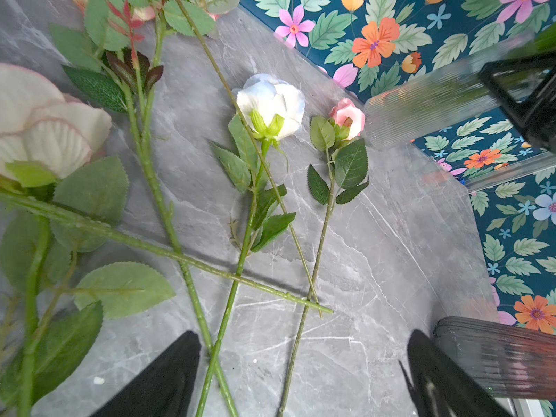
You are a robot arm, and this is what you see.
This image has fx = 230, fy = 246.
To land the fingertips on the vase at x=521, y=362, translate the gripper 12 in to the right, 9 in down and 5 in forward.
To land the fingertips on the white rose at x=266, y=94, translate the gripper 2 in to the left, 3 in up and 8 in forward.
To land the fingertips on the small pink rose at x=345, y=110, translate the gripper 2 in to the right, 2 in up and 12 in forward.
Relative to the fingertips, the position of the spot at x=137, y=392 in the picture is lower.
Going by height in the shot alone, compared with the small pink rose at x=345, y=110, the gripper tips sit lower.
